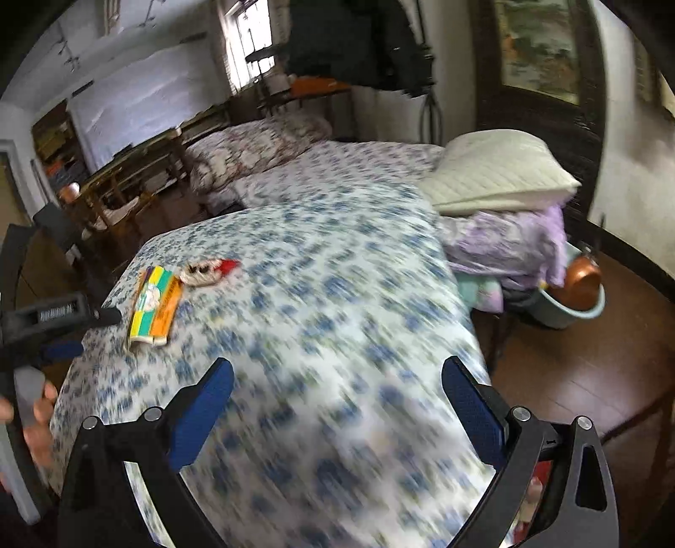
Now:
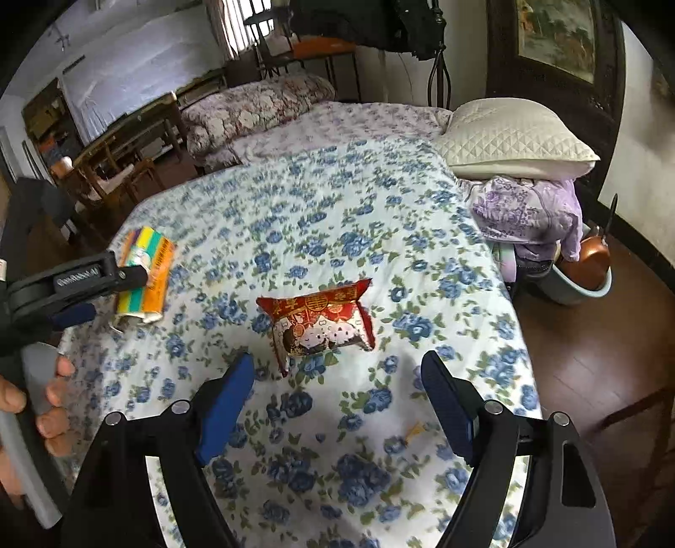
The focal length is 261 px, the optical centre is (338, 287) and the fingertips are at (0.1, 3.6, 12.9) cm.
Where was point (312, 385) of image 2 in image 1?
[295, 402]
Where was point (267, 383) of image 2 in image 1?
[259, 400]
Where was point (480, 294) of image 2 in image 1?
[442, 327]
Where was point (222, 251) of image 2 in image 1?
[225, 291]
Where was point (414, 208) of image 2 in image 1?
[389, 253]
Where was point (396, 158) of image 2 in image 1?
[379, 205]
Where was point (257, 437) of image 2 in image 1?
[250, 444]
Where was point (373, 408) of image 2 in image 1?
[345, 422]
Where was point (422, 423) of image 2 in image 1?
[385, 434]
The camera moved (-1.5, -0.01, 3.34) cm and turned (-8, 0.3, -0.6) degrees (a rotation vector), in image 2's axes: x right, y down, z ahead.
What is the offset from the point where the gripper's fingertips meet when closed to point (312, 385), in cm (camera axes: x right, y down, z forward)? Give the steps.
In image 1: (295, 402)
Lens distortion: too large to triangulate
Depth by eye ~ 13.2 cm
Right of the camera ~ -1.4 cm
Down from the camera ~ 5.2 cm
Offset = (right, down, depth) - fingertips = (-1.4, 5.2, 13.2) - (0.1, 3.6, 12.9) = (-1.5, 1.6, 0.3) cm
Between the fingers? maybe
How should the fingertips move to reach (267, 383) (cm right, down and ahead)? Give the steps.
In image 1: (259, 400)
Lens distortion: too large to triangulate
Depth by eye ~ 13.6 cm
Right of the camera ~ -4.0 cm
Down from the camera ~ 5.4 cm
Offset = (right, down, depth) - fingertips = (-4.0, 5.4, 13.6) - (0.1, 3.6, 12.9) = (-4.1, 1.8, 0.7) cm
Between the fingers? no
